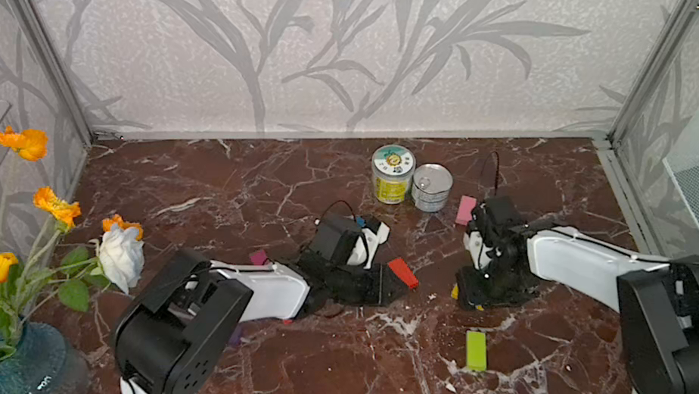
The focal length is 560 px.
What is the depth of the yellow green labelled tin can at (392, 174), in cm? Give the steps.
Real span ≈ 12.6 cm
Edges: (392, 142), (392, 205)
Span in the image = 205 − 142 = 63 px
Distance = focal length × real span ÷ span in the image = 560 × 12.6 ÷ 63 = 112.0 cm
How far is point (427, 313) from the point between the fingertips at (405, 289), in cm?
6.4
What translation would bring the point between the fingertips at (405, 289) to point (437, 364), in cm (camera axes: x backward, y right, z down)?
3.9, 4.8, 11.4
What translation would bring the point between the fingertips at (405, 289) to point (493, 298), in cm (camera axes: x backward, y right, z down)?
7.9, 12.7, -0.2
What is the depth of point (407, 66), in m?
1.14
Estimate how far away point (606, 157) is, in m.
1.23
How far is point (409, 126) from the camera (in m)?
1.26
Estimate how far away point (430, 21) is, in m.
1.07
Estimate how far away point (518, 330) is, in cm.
94.5
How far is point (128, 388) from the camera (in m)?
0.56
